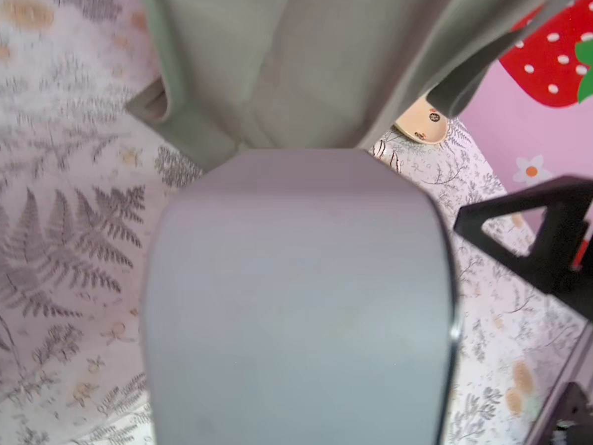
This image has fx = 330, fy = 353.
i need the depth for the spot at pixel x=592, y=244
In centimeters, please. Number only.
19.5

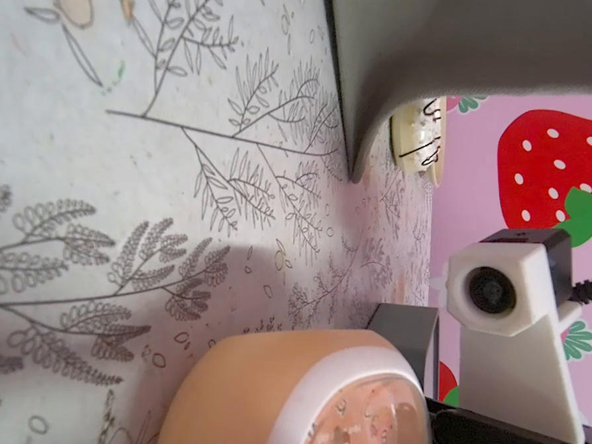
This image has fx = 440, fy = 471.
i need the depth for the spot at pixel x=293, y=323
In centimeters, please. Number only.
17.9

